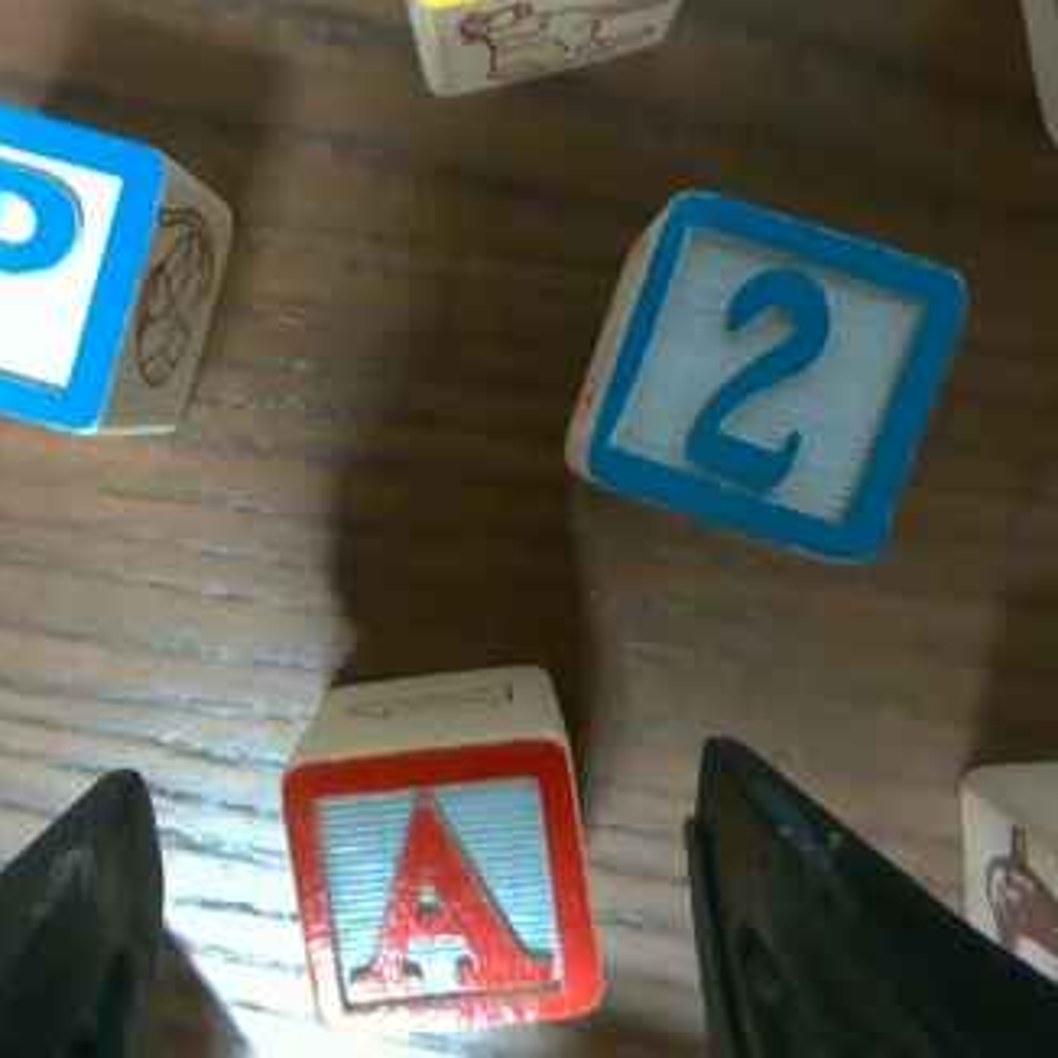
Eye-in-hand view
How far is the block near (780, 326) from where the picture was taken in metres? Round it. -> roughly 0.10m
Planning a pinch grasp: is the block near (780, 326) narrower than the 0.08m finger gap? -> yes
